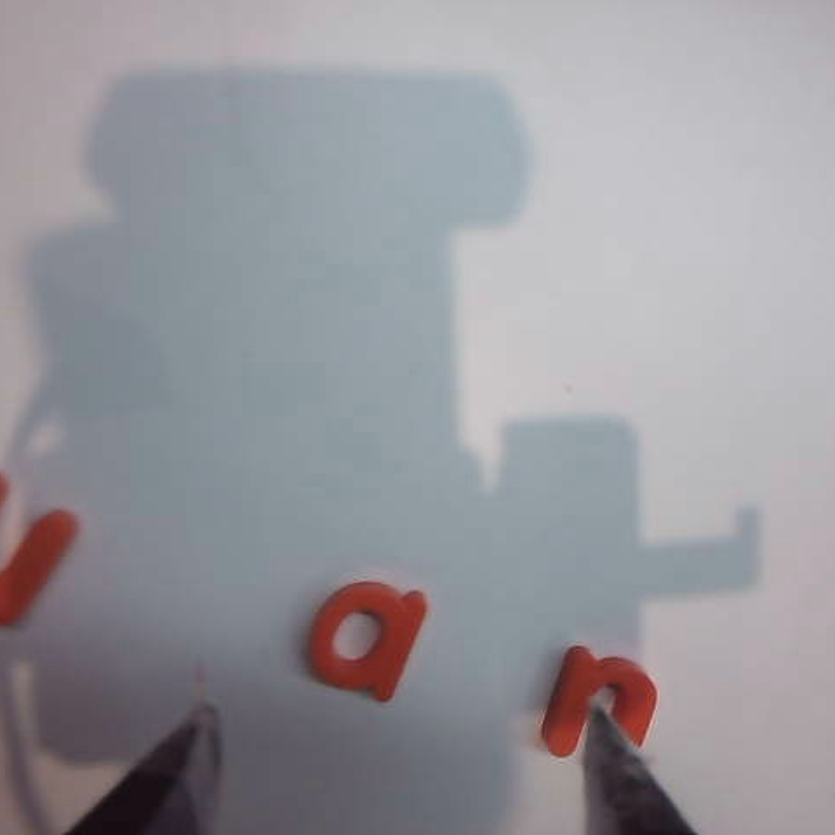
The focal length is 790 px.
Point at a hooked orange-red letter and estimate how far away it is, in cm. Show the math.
Position in the image: (400, 613)
Opposite edges: (346, 687), (381, 583)
Size in pixels = sqrt((381 - 346)**2 + (687 - 583)**2) = 110 px
True size ~ 2.3 cm
Depth = focal length * true size / size in pixels = 790 * 2.3 / 110 = 16.5 cm
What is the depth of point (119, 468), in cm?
15.9
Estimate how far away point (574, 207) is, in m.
0.172
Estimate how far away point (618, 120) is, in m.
0.173
